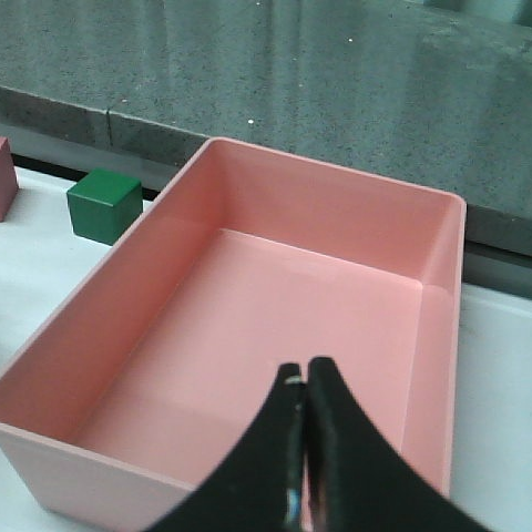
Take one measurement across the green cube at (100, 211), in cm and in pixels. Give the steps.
Real span ~ 6.9 cm
Edge pixels: (93, 239), (112, 171)
Span in pixels = sqrt((112 - 93)**2 + (239 - 171)**2) = 71 px
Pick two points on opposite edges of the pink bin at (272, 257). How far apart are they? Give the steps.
Real span ~ 25.2 cm
Edge pixels: (40, 327), (454, 350)
Span in pixels = sqrt((454 - 40)**2 + (350 - 327)**2) = 415 px
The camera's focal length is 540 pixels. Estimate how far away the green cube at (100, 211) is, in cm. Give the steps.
Distance from the camera = focal length * real span / span in pixels = 540 * 6.9 / 71 = 52.5 cm
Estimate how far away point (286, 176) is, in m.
0.505
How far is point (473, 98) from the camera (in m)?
0.686
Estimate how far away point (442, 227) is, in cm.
49.2
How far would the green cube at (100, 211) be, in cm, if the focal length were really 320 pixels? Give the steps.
Distance from the camera = focal length * real span / span in pixels = 320 * 6.9 / 71 = 31.1 cm
